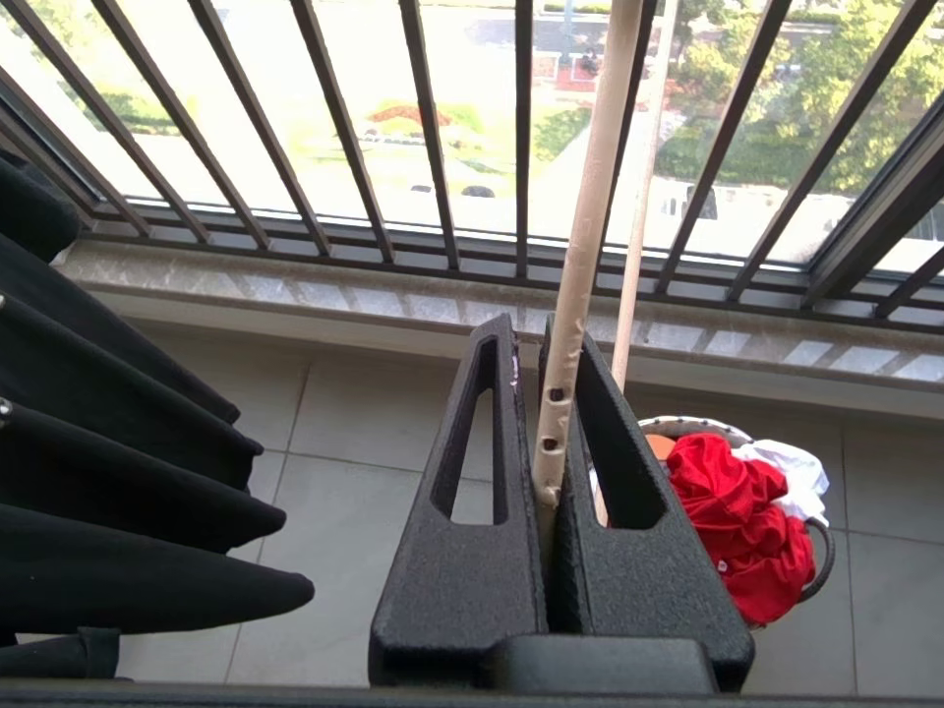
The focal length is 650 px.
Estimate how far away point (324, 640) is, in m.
1.31
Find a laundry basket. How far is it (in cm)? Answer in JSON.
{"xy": [673, 426], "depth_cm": 106.2}
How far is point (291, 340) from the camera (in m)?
1.52
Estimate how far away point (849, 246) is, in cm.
101.4
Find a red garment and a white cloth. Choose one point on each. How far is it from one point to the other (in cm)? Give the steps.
Red garment: at (756, 542), depth: about 93.5 cm
White cloth: at (799, 465), depth: about 99.5 cm
Offset across the image: about 13.8 cm
Depth offset = 99.5 - 93.5 = 6.0 cm
Total distance = sqrt(offset across the image^2 + depth offset^2) = sqrt(13.8^2 + 6.0^2) = 15.0 cm
